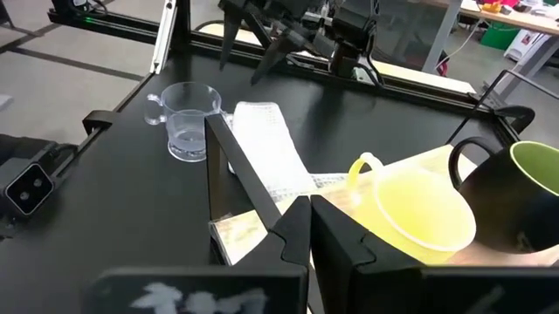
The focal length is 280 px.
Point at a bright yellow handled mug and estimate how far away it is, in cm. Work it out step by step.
Position in the image: (425, 208)
Endpoints: (348, 173), (471, 241)
Apparent size = sqrt((471 - 348)**2 + (241 - 173)**2) = 141 px
Actual size ~ 12.5 cm
Depth = focal length * actual size / apparent size = 280 * 12.5 / 141 = 24.8 cm
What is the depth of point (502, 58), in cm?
341.4
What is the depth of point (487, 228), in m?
0.297
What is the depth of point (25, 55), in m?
1.819
